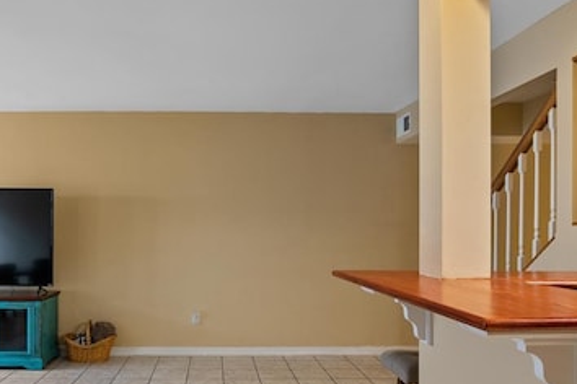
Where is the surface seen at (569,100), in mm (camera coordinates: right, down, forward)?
(1487, -480, 2968)

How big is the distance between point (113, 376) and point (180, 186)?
1.99 meters

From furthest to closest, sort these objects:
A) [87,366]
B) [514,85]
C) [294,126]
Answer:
[294,126] → [87,366] → [514,85]

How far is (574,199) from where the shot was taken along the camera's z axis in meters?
2.86

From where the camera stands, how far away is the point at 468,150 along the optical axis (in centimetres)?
177

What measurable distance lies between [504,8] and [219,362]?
12.1ft

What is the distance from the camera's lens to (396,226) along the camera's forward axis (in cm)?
538

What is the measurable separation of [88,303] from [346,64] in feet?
11.0

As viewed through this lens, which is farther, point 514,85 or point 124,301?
point 124,301

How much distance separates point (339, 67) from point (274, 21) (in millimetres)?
1023

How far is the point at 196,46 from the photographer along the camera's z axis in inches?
135

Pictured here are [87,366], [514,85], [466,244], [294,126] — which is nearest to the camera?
[466,244]

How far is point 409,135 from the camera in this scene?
5.08 m

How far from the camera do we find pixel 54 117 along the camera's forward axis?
4.96 m

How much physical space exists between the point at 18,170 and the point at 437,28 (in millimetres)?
4491

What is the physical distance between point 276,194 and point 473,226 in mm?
3550

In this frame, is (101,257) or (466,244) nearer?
(466,244)

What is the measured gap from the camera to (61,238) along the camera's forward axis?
15.9ft

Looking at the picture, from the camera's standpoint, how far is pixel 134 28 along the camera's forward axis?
121 inches

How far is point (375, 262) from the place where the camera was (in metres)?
5.33

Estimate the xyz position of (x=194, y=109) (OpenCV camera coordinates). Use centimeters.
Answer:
(-97, -83, 508)

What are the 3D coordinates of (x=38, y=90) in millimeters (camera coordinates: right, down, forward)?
(-2222, -904, 4250)

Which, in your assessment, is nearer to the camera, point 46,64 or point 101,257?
point 46,64
